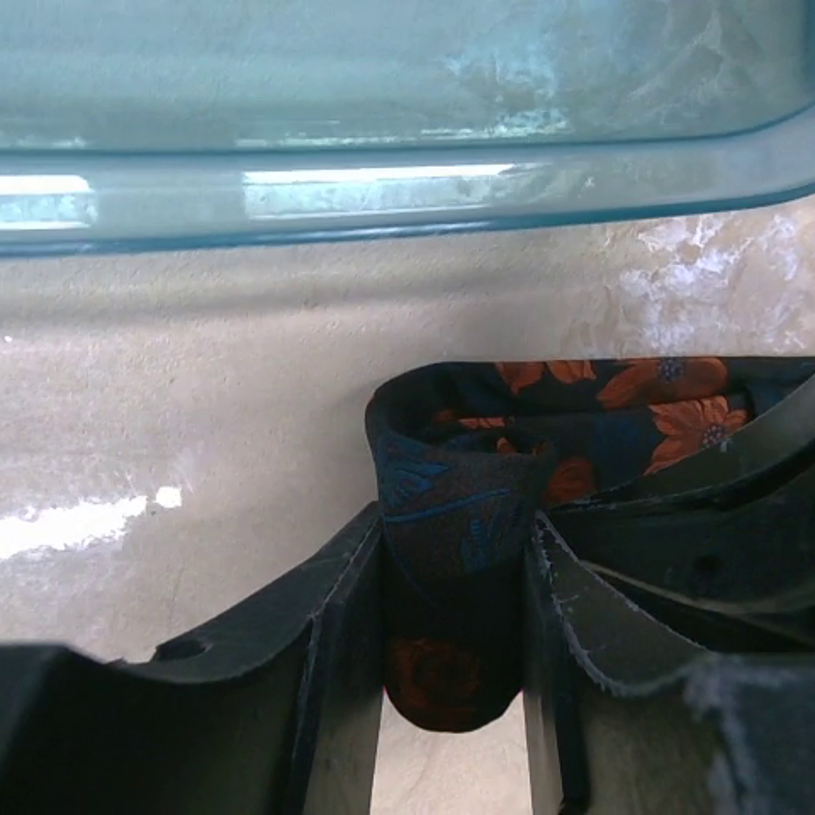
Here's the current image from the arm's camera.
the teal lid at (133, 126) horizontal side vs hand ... left
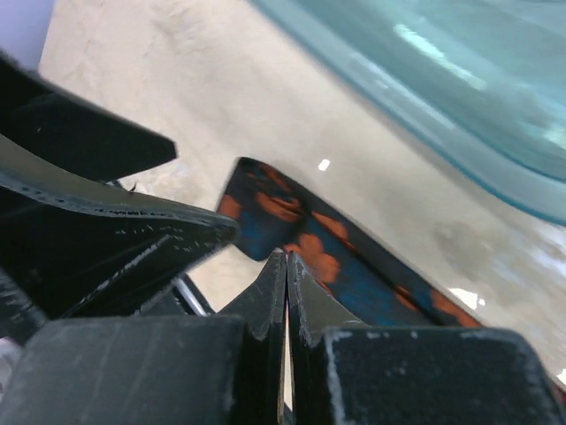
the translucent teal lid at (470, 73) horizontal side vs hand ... right
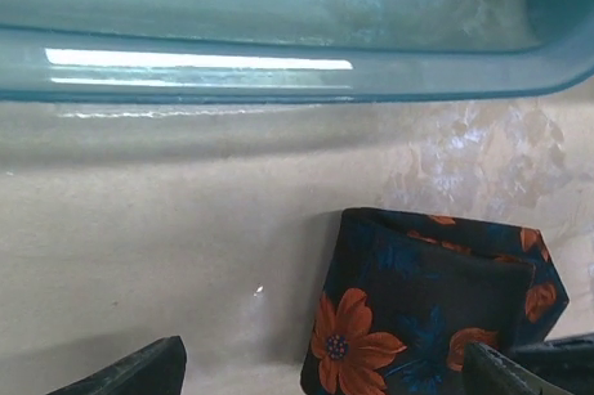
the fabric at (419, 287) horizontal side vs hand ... right
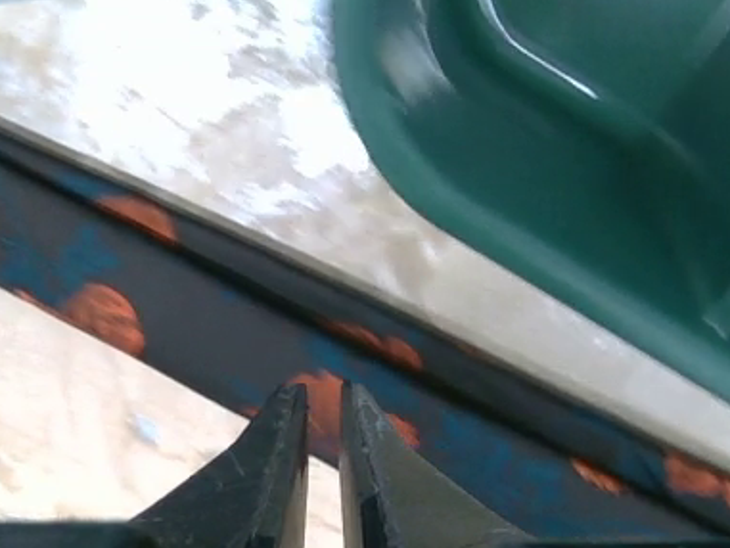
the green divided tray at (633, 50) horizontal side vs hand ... right
